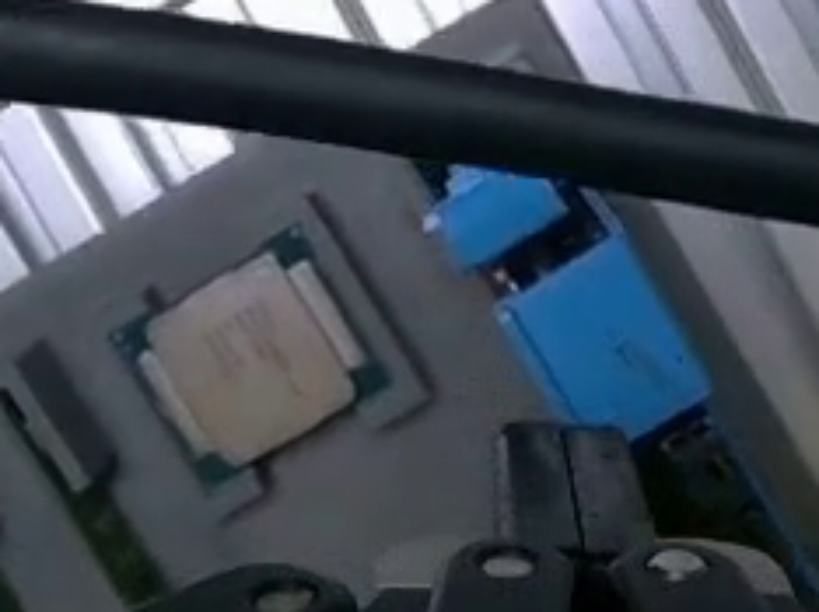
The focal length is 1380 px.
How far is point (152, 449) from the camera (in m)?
0.342
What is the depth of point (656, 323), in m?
0.188
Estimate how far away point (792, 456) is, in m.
0.354
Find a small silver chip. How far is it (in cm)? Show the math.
Location: (257, 358)
Endpoints: (165, 411), (337, 309)
Apparent size = sqrt((337 - 165)^2 + (411 - 309)^2) = 200 px
True size: about 4.9 cm
Distance = focal length * true size / apparent size = 1380 * 4.9 / 200 = 33.8 cm
